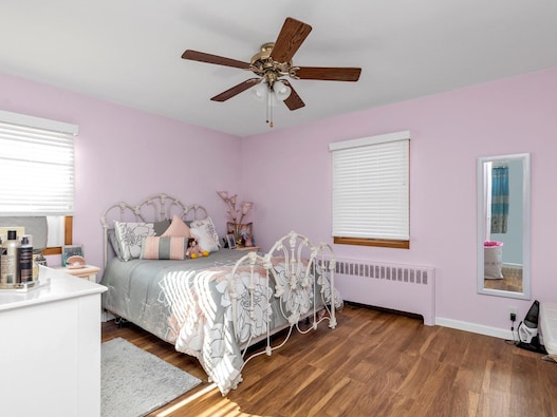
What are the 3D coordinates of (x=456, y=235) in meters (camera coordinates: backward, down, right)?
(-3.14, 0.29, 1.86)

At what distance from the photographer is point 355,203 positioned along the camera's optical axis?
3.85m

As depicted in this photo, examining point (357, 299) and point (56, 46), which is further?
point (357, 299)

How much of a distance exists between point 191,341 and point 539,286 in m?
3.06

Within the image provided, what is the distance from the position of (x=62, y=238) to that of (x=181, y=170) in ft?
5.29

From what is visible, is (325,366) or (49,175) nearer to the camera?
(325,366)

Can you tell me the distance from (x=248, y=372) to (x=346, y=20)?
2.59 meters

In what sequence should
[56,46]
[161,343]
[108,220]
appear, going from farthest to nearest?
1. [108,220]
2. [161,343]
3. [56,46]

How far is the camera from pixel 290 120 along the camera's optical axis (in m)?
4.21

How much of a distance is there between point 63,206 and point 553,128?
476 centimetres

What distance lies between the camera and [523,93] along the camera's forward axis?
278cm

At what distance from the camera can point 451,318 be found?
3.16 metres

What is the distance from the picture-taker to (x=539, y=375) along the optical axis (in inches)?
87.1

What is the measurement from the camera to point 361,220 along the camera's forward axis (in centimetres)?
380

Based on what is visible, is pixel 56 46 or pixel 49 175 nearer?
pixel 56 46

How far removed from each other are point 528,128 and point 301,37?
246cm

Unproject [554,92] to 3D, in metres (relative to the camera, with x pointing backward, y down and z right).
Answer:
(-2.64, -1.03, 2.46)

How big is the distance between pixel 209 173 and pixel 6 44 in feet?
8.59

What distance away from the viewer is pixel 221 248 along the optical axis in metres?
4.36

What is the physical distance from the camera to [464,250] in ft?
10.1

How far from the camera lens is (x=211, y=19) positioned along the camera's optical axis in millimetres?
1975

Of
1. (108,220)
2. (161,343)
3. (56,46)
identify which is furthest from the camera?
(108,220)

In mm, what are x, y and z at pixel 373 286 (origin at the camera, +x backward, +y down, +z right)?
(-3640, 945, 1152)
